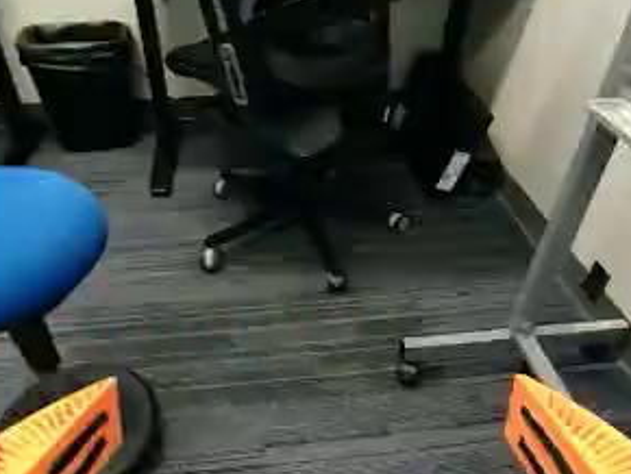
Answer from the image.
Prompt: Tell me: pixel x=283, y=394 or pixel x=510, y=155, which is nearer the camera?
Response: pixel x=283, y=394

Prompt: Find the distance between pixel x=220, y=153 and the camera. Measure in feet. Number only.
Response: 6.6

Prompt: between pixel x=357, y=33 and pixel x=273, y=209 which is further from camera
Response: pixel x=273, y=209

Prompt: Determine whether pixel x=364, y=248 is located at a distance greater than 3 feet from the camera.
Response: yes

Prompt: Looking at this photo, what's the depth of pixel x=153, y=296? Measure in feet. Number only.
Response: 4.6

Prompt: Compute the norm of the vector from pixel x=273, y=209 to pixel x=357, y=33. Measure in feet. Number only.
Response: 2.1

